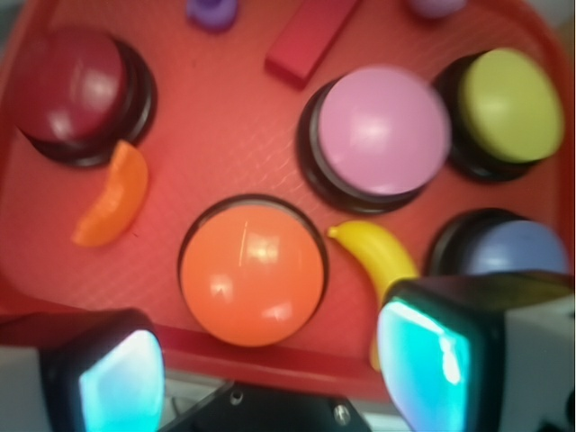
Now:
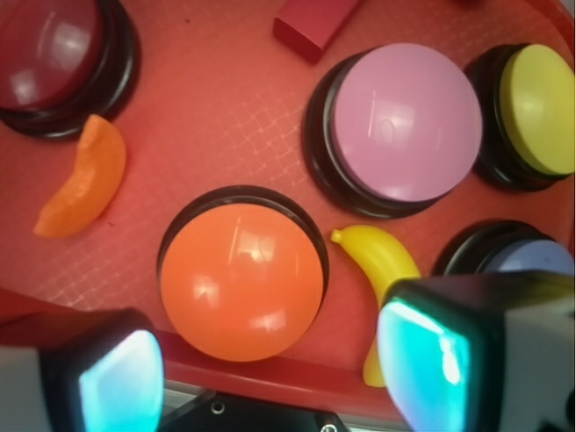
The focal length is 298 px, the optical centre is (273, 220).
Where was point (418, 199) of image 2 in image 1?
[398, 192]
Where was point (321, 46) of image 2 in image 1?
[304, 76]
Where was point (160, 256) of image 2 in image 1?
[180, 261]
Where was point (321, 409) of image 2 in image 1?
[334, 395]
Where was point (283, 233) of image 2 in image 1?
[285, 229]
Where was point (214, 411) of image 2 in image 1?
[234, 400]
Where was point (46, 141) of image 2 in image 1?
[79, 169]
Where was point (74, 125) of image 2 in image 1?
[103, 155]
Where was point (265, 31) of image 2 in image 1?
[258, 68]
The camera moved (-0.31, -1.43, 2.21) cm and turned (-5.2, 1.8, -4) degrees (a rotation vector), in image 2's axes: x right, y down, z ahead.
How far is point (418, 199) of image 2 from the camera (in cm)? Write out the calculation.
Match in image 1: (398, 192)
Lens distortion: small
Without the rotation = (398, 192) rotated by (5.2, -1.8, 4) degrees = (391, 173)
Parallax in x = 391 - 418 = -27 px
Pixels from centre = 391 - 273 = 118 px
Depth = (focal length × move right - pixels from centre × move ahead) / parallax = (298 × (-0.31) - 118 × 2.21) / (-27) = (-92.38 - 260.78) / (-27) = -353.16 / (-27) = 13.1 cm
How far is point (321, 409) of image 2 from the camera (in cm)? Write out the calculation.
Match in image 1: (334, 395)
Lens distortion: too large to triangulate
Depth by eye ≈ 15.3 cm
